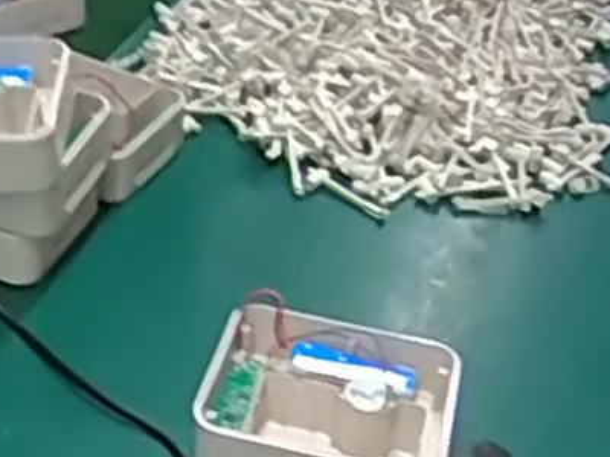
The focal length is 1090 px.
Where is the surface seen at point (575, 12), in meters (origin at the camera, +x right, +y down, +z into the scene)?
(0.252, -0.201, 1.010)

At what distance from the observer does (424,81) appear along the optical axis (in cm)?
84.2

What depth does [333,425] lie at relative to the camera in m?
0.580

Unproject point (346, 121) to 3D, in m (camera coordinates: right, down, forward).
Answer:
(0.031, -0.079, 0.802)

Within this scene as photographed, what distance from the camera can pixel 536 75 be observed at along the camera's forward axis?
89.7cm

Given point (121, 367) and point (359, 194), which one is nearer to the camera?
point (121, 367)

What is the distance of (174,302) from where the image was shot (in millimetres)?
664

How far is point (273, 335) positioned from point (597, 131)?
37.4 cm

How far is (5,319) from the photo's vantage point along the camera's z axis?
643 mm

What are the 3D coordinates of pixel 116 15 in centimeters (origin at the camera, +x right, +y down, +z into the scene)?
(-18.9, -21.3, 109.0)

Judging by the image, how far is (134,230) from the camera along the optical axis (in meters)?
0.723

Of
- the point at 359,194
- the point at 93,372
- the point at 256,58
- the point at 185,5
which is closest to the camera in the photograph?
the point at 93,372

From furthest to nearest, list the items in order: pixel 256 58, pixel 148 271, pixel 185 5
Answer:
pixel 185 5, pixel 256 58, pixel 148 271

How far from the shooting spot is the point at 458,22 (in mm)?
962

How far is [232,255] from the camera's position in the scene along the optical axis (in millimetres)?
704

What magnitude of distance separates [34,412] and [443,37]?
1.643 ft

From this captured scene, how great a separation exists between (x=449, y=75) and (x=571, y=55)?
130mm

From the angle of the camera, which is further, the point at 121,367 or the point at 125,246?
the point at 125,246

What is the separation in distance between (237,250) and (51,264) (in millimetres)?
118

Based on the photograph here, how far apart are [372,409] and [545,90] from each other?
407 millimetres

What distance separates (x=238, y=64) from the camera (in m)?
0.858

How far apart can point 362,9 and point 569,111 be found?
0.201 metres

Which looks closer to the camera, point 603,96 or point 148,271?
point 148,271
